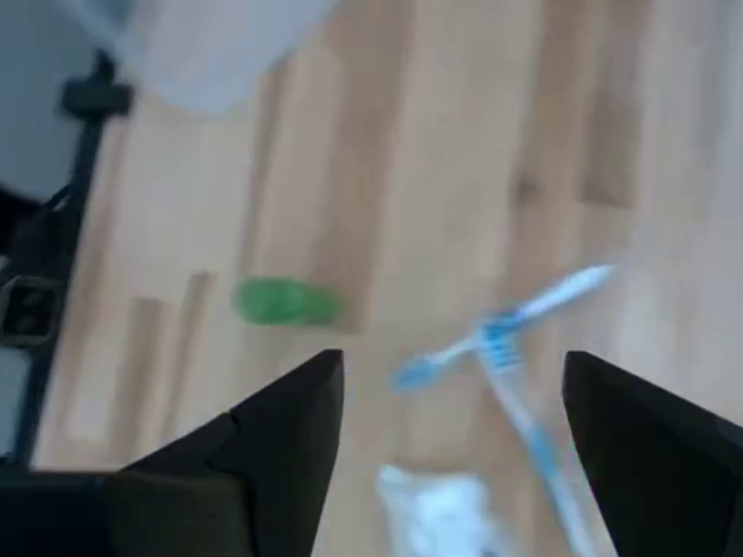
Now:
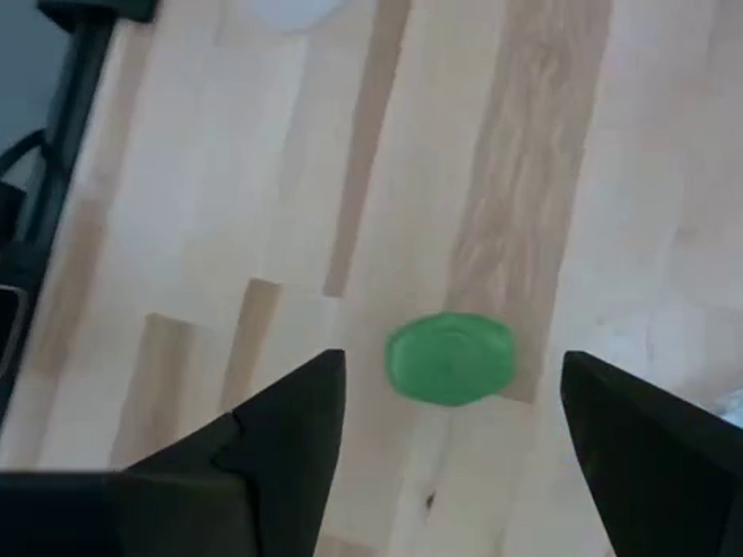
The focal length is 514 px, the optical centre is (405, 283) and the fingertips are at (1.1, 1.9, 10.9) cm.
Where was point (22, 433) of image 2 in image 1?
[61, 382]
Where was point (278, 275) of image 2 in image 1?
[209, 267]
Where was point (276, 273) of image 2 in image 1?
[208, 266]
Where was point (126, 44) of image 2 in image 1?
[115, 130]
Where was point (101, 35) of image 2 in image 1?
[95, 126]
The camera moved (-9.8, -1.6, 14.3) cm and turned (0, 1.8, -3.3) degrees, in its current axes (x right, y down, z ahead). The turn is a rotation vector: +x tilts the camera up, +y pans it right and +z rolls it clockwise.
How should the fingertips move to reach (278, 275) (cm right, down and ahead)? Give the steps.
Match in image 1: (209, 267)
Lens distortion: small
Corrected for the turn = (209, 267) rotated by (0, -1.8, 3.3) degrees = (192, 255)
Parallax in x = 192 - 278 = -86 px
Pixels from centre = 192 - 405 = -213 px
Depth = (focal length * move right - pixels from centre * move ahead) / parallax = (514 * (-9.8) - (-213) * 14.3) / (-86) = (-5037.2 - (-3045.9)) / (-86) = -1991.3 / (-86) = 23.2 cm
Right of the camera = (x - centre x) * depth / focal length = (278 - 405) * 23.2 / 514 = -5.7 cm
Down from the camera = (y - centre y) * depth / focal length = (275 - 283) * 23.2 / 514 = -0.4 cm
Offset = (right, down, depth) - fingertips = (-5.7, -0.4, 23.2) - (1.1, 1.9, 10.9) = (-6.8, -2.3, 12.3) cm
If I closed now, would that point be between the fingertips? no
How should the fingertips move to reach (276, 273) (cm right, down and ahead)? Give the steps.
Match in image 1: (208, 266)
Lens distortion: small
Corrected for the turn = (208, 266) rotated by (0, -1.8, 3.3) degrees = (191, 254)
Parallax in x = 191 - 276 = -85 px
Pixels from centre = 191 - 405 = -214 px
Depth = (focal length * move right - pixels from centre * move ahead) / parallax = (514 * (-9.8) - (-214) * 14.3) / (-85) = (-5037.2 - (-3060.2)) / (-85) = -1977 / (-85) = 23.3 cm
Right of the camera = (x - centre x) * depth / focal length = (276 - 405) * 23.3 / 514 = -5.8 cm
Down from the camera = (y - centre y) * depth / focal length = (273 - 283) * 23.3 / 514 = -0.5 cm
Offset = (right, down, depth) - fingertips = (-5.8, -0.5, 23.3) - (1.1, 1.9, 10.9) = (-6.9, -2.4, 12.4) cm
If I closed now, would that point be between the fingertips? no
